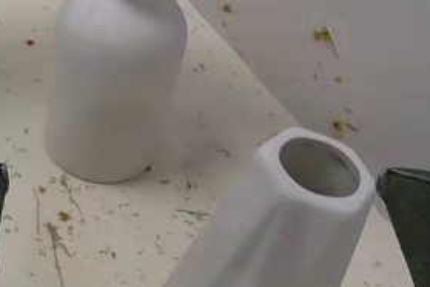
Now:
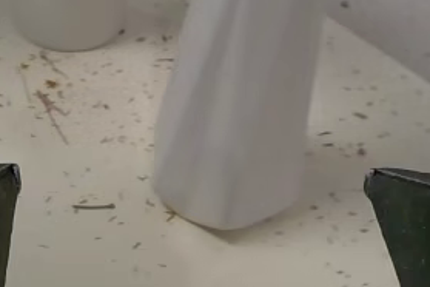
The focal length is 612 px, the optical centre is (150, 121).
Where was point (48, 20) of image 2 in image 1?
[76, 151]
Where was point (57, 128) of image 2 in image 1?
[58, 270]
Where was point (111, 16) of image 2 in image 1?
[140, 157]
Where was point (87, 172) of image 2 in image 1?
out of view
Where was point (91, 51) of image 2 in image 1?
[113, 186]
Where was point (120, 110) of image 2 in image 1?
[127, 261]
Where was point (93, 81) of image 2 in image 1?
[107, 221]
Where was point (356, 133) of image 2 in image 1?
out of view
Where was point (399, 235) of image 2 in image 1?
on the gripper
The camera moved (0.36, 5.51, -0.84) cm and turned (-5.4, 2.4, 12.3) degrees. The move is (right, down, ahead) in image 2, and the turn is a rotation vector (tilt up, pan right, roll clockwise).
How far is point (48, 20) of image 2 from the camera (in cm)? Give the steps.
In image 1: (76, 151)
Lens distortion: small
With the camera's turn undone = (76, 151) rotated by (5.4, -2.4, -12.3) degrees = (52, 112)
Disparity in y = 112 − 20 = 92 px
Pixels from centre = 112 − 121 = -9 px
Depth = (focal length × move down − pixels from centre × move ahead) ÷ disparity = (612 × 5.51 − (-9) × (-0.84)) ÷ 92 = (3372.12 − 7.56) ÷ 92 = 3364.56 ÷ 92 = 36.6 cm
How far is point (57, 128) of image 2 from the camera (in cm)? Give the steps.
In image 1: (58, 270)
Lens distortion: small
With the camera's turn undone = (58, 270) rotated by (5.4, -2.4, -12.3) degrees = (61, 230)
Disparity in y = 230 − 128 = 102 px
Pixels from centre = 230 − 121 = 109 px
Depth = (focal length × move down − pixels from centre × move ahead) ÷ disparity = (612 × 5.51 − 109 × (-0.84)) ÷ 102 = (3372.12 − (-91.56)) ÷ 102 = 3463.68 ÷ 102 = 34.0 cm
